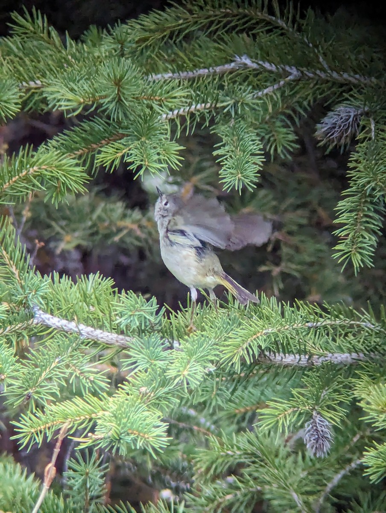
### Let me know the length of the small pine cone @ (317, 435). (in millimeters) Say it as you would aloud.
Twenty-six millimetres

### How far does the bird @ (199, 241) extend at its longest? (in millimeters) Say it as you would aloud.
One hundred three millimetres

### Could you work out the distance between the bird @ (199, 241) and the small pine cone @ (317, 435)? (in millimeters) Say it as you would aloud.
One hundred fifty-six millimetres

### What distance separates the small pine cone @ (317, 435) from the camera? (in millimeters) Say it as you would aloud.
Four hundred eight millimetres

### Would the small pine cone @ (317, 435) go between two walls 30 millimetres apart?
Yes

